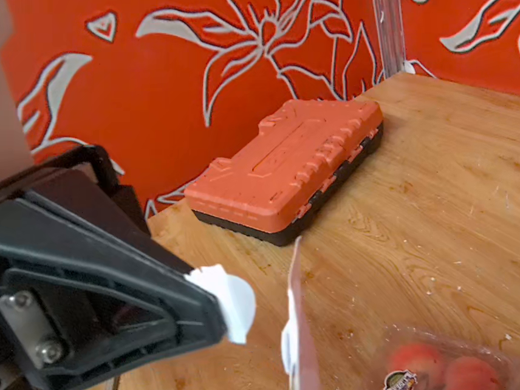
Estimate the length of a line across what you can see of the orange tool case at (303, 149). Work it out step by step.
Actual span ≈ 26.7 cm
Edge pixels: (226, 227), (352, 101)
Span in pixels = √((352 - 226)² + (227 - 101)²) = 178 px
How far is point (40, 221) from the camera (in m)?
0.13
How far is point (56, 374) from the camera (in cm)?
14.6
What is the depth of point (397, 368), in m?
0.31
